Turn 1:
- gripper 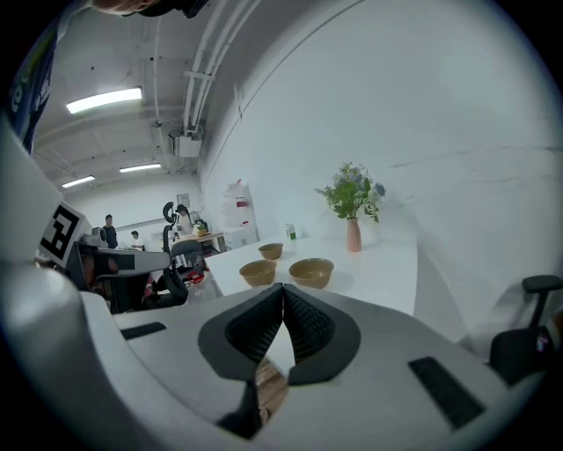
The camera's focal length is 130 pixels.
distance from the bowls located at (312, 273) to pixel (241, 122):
172 cm
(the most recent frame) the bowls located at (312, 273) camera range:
37 cm
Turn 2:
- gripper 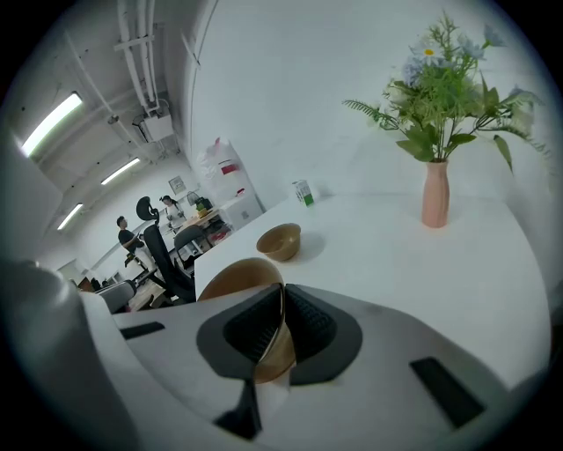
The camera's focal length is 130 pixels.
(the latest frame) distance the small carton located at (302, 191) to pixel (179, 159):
555 cm
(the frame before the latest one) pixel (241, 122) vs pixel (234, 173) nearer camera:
Pixel (241, 122)
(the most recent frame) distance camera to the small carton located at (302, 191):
51 cm
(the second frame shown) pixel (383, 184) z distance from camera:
36 cm
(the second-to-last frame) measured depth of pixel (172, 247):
159 cm
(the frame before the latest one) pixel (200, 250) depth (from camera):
166 cm
